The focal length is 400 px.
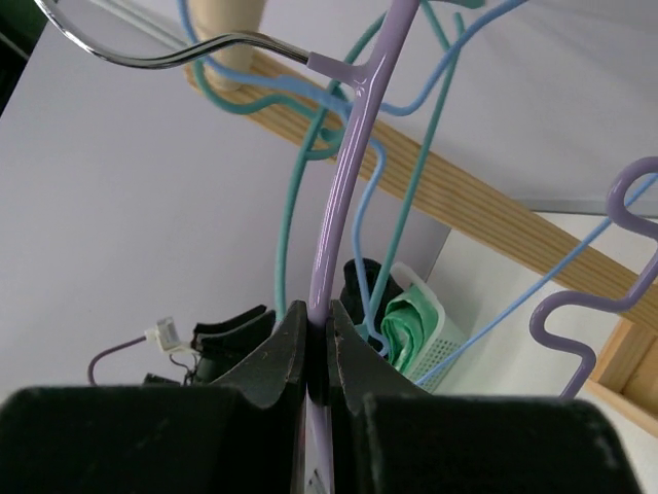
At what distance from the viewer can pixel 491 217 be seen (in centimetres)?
36.0

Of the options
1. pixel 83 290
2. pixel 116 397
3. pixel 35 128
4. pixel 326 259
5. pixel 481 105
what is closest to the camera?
pixel 116 397

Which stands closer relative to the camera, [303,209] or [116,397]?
[116,397]

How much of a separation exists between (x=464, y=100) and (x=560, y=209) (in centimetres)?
29.6

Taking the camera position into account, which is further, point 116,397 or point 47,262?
point 47,262

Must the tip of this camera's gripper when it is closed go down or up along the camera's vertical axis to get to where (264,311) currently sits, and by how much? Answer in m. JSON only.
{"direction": "down", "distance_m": 0.085}

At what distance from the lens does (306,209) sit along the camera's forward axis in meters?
0.936

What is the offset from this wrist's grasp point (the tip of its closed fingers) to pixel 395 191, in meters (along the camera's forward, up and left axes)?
(0.184, 0.068, -0.058)

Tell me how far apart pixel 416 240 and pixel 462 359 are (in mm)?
369

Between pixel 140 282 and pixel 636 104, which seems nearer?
pixel 636 104

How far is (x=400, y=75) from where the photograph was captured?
55.6 cm

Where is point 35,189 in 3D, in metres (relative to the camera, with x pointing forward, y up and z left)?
(0.768, 0.117, 0.566)

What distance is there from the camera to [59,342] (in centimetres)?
82.2

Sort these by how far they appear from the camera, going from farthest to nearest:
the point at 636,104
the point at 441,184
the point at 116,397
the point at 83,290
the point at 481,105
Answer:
the point at 83,290, the point at 481,105, the point at 636,104, the point at 441,184, the point at 116,397

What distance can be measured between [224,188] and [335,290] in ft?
1.168

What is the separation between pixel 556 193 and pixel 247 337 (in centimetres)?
56.3

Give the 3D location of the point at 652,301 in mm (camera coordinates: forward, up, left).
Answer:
(435, -55, -353)

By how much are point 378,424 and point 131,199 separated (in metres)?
0.895

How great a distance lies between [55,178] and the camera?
775 millimetres

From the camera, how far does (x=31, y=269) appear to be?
0.787 meters

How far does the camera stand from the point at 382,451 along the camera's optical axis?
0.031 m

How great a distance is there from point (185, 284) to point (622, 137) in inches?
31.49

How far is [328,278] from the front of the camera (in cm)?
12.0

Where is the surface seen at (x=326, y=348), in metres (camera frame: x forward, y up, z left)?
(0.098, -0.024, 0.001)

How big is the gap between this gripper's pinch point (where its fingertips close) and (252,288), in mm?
796

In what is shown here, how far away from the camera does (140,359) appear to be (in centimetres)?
87.1

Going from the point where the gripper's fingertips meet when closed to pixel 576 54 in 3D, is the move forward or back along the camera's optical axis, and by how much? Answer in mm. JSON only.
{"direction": "forward", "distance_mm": 219}
